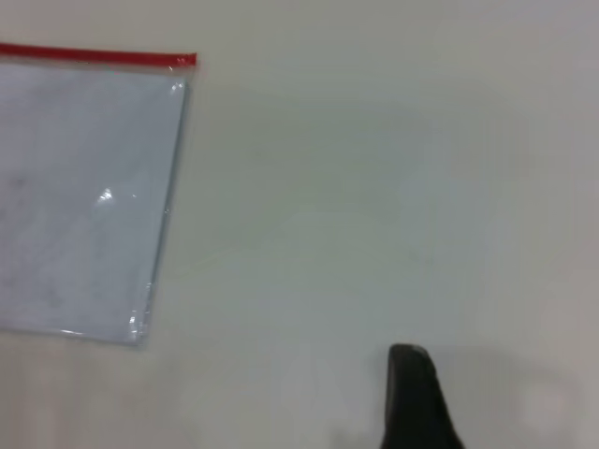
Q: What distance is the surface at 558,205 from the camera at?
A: 42.9 cm
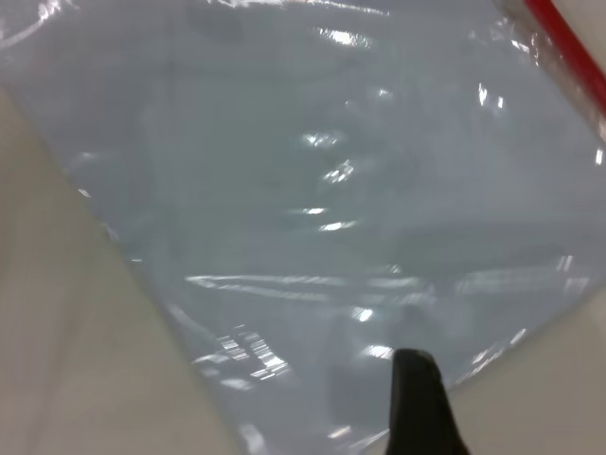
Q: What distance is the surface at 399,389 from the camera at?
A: 10.8 cm
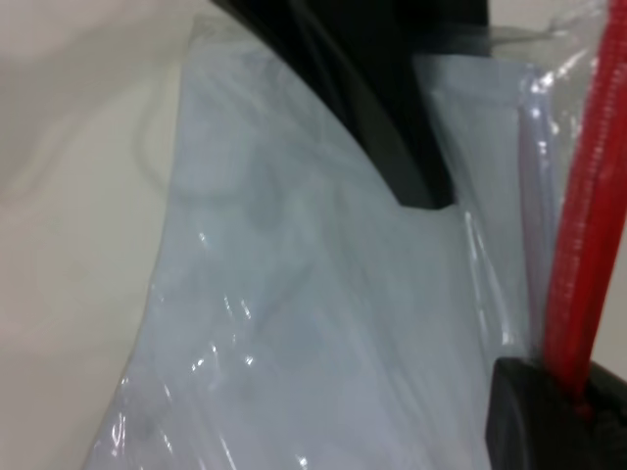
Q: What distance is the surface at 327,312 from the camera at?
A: 28.1 cm
